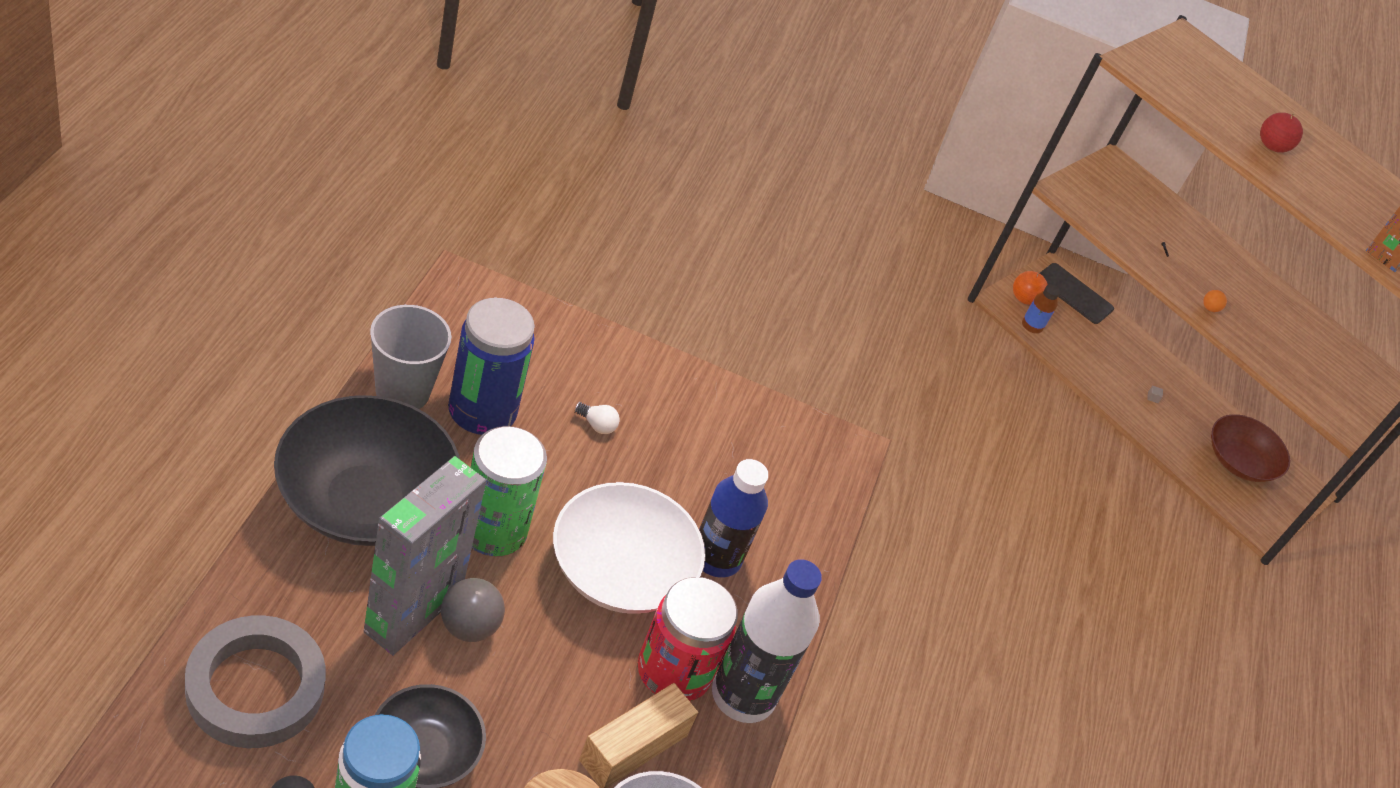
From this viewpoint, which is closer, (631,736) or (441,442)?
(631,736)

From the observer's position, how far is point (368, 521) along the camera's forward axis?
57.03 inches

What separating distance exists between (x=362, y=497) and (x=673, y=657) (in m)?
0.345

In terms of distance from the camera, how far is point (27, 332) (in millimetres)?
2500

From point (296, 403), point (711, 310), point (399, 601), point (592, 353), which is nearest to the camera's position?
point (399, 601)

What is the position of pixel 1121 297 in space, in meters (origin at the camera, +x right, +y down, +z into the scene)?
(0.878, -0.201, 3.215)

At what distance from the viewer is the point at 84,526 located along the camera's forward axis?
2.295m

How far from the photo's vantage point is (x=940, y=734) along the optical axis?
94.91 inches

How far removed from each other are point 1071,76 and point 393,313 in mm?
1876

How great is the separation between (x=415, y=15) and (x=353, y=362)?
3.264 ft

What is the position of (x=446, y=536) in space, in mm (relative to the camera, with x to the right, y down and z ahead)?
(-213, 120, 1298)

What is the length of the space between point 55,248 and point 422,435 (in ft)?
4.701

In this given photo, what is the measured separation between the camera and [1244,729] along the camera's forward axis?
2.557 m

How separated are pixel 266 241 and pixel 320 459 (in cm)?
138.5

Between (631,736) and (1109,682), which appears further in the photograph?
(1109,682)

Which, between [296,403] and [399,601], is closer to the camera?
[399,601]

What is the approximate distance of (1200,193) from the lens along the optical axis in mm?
3526

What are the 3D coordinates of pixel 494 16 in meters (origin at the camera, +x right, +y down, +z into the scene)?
(-0.444, -0.816, 3.336)

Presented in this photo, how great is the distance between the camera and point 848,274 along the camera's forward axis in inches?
120.53

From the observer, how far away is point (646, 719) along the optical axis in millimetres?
1335

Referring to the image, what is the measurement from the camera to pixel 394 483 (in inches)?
58.41

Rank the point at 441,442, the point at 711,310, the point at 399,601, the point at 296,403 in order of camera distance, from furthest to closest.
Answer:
the point at 711,310
the point at 296,403
the point at 441,442
the point at 399,601

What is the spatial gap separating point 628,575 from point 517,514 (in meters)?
0.134
